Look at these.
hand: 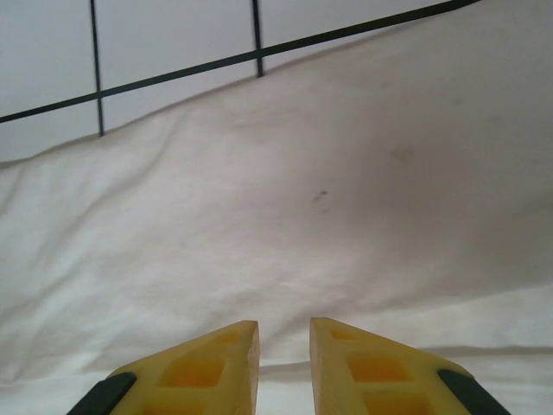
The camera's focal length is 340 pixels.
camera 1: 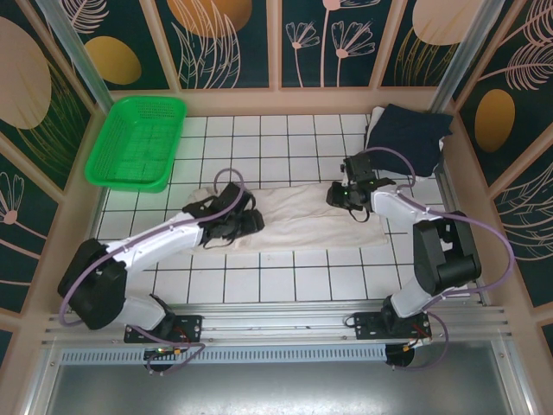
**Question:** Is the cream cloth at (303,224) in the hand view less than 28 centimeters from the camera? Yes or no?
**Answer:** Yes

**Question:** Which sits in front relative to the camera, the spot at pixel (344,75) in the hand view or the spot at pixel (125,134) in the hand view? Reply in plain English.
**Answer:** Closer: the spot at pixel (344,75) in the hand view

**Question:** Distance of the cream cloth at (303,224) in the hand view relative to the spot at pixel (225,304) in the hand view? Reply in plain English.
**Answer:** About 5.5 centimeters apart.

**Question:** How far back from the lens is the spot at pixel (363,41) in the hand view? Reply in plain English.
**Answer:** About 14.2 centimeters.

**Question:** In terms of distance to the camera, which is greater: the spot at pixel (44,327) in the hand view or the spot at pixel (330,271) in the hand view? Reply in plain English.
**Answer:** The spot at pixel (44,327) in the hand view.

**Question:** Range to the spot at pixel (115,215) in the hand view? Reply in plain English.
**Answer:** I'd estimate 18.9 centimeters.

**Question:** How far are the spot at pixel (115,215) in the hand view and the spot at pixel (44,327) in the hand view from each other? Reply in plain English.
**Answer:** Straight line: 8.9 centimeters.

